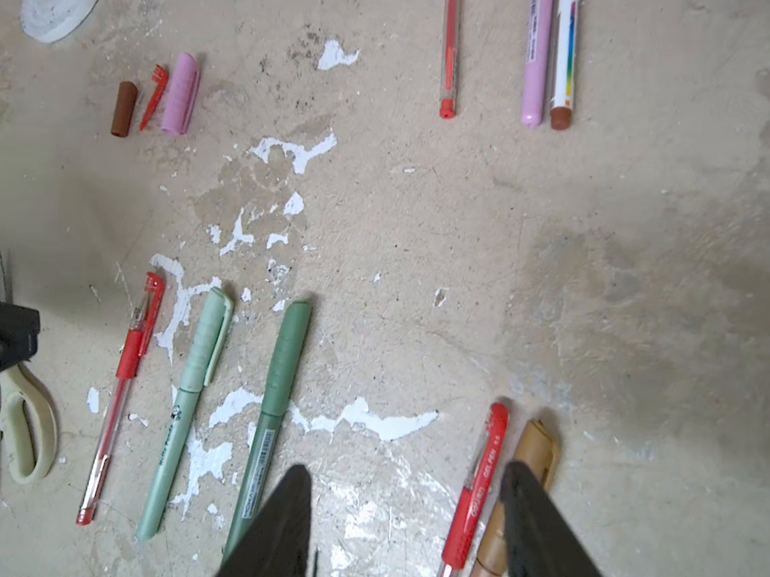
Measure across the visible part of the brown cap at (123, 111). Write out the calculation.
Real size ~ 4.4 cm
Edge pixels: (119, 137), (130, 81)
Apparent size = sqrt((130 - 119)**2 + (137 - 81)**2) = 57 px
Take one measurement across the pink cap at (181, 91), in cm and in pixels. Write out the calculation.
Real size ~ 5.9 cm
Edge pixels: (171, 134), (190, 55)
Apparent size = sqrt((190 - 171)**2 + (134 - 55)**2) = 81 px
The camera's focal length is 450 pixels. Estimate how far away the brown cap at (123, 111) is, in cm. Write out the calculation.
Depth = focal length * real size / apparent size = 450 * 4.4 / 57 = 34.7 cm
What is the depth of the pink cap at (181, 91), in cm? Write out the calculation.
Depth = focal length * real size / apparent size = 450 * 5.9 / 81 = 32.8 cm
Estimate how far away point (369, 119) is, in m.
0.275
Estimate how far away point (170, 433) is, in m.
0.262
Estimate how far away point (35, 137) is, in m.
0.418
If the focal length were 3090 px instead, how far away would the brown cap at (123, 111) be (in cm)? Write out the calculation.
Depth = focal length * real size / apparent size = 3090 * 4.4 / 57 = 238.5 cm
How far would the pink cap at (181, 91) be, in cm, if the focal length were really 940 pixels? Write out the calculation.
Depth = focal length * real size / apparent size = 940 * 5.9 / 81 = 68.5 cm
